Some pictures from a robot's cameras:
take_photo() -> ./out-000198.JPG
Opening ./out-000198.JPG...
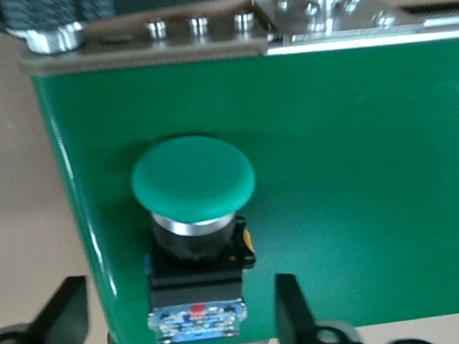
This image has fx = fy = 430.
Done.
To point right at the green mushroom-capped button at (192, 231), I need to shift 0.2 inches right and 1.1 inches up.
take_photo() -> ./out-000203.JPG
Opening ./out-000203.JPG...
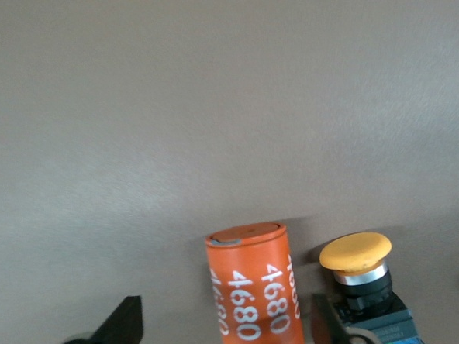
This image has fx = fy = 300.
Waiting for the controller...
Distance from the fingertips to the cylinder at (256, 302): 0.9 inches.
